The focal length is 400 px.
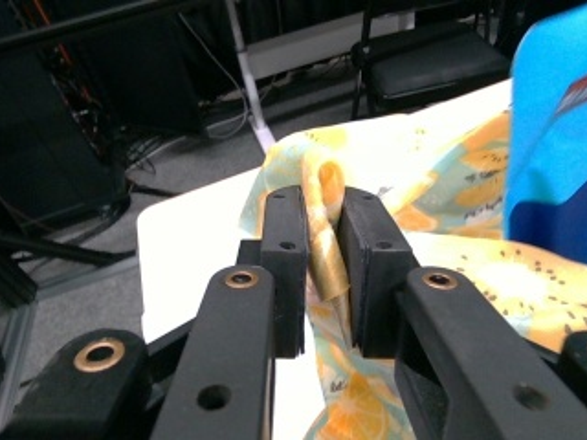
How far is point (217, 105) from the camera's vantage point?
83.95 inches

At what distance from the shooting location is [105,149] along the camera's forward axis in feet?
5.547

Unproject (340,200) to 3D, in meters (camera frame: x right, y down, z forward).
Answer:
(0.012, -0.005, 0.104)

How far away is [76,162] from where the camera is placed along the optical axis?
140.4 centimetres

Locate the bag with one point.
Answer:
(457, 165)

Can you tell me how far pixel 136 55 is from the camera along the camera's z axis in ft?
5.270

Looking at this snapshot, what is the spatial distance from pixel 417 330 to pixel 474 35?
1415 mm

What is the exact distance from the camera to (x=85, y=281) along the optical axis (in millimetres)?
1343

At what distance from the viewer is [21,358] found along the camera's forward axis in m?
1.150

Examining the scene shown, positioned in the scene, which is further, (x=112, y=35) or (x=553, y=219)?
(x=112, y=35)

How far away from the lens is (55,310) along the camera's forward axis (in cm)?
126.8

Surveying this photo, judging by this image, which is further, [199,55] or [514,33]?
[199,55]

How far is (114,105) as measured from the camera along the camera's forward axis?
6.101 feet

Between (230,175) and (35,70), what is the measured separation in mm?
759

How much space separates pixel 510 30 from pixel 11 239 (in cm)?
158.4

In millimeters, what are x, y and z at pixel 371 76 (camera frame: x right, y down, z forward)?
(231, -427, 1179)

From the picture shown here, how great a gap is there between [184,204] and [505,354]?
50.1cm

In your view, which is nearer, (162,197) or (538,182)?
(538,182)
